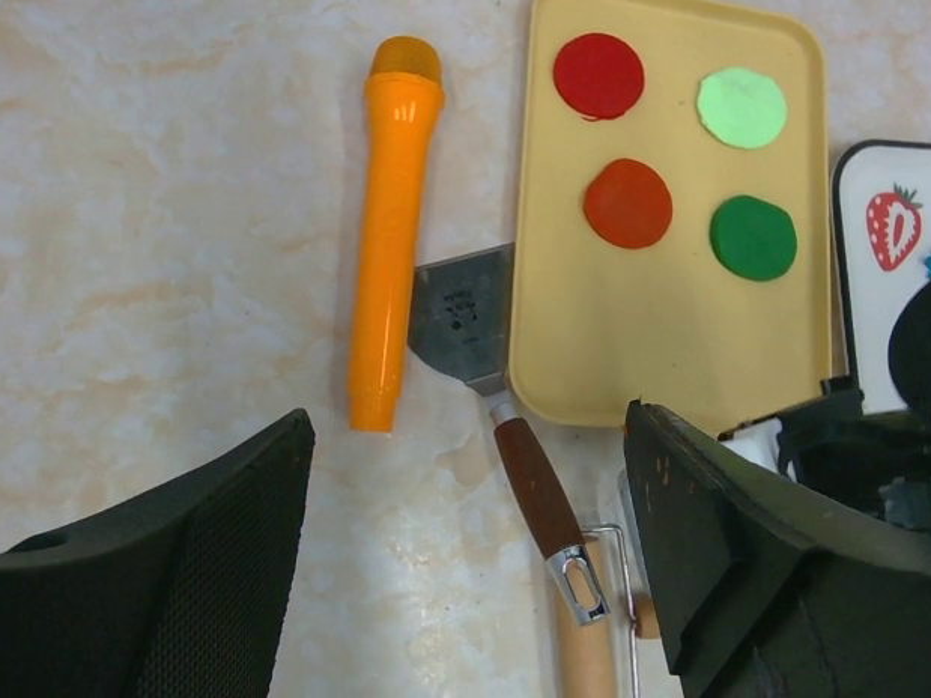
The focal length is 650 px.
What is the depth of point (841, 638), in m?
0.066
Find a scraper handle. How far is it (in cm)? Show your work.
Location: (531, 476)
Opposite edges: (501, 404), (594, 621)
Size in pixels = √((594 - 501)² + (621 - 404)²) = 236 px
Physical size ≈ 12.2 cm
Distance = focal length · physical size / size in pixels = 650 · 12.2 / 236 = 33.6 cm
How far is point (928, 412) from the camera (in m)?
0.162
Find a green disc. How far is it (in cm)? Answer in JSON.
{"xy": [752, 230], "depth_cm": 44.4}
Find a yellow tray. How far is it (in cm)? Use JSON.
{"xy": [642, 325], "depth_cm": 42.4}
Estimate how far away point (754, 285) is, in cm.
44.3
